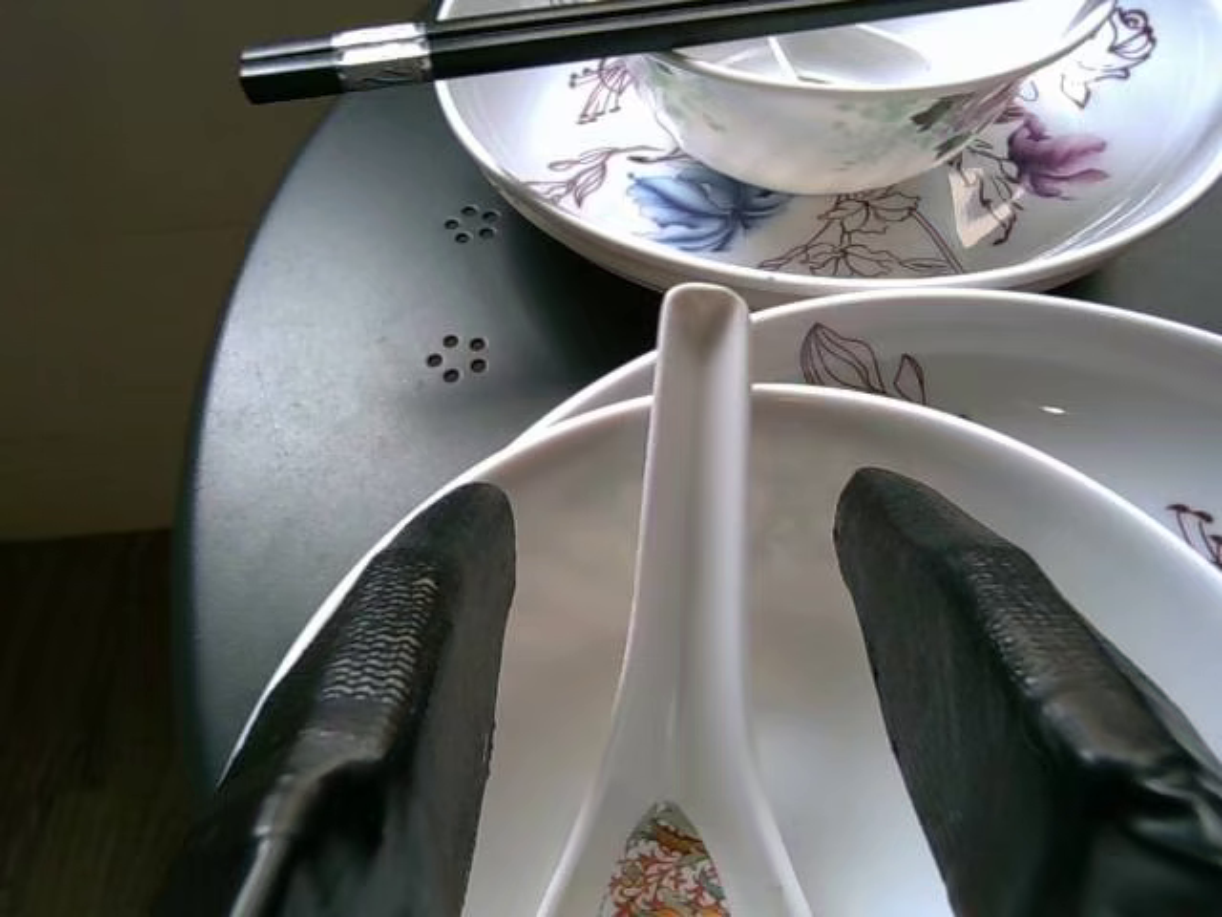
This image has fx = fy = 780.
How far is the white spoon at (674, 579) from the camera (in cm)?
11.5
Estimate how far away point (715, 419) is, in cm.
11.2
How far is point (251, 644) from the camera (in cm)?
15.7
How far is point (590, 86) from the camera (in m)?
0.24
